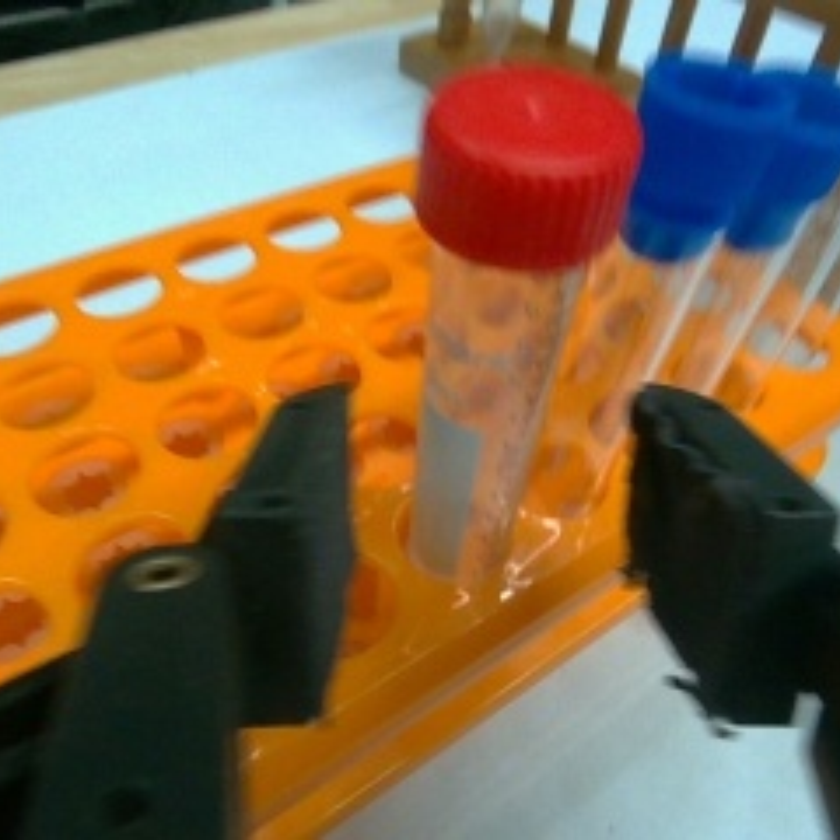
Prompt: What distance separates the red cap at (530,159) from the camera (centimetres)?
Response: 6.4 cm

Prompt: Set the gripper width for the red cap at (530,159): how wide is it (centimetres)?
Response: 1.9 cm

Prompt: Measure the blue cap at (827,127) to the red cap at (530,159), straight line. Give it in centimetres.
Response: 4.6 cm

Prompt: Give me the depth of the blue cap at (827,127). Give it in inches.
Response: 3.5 in

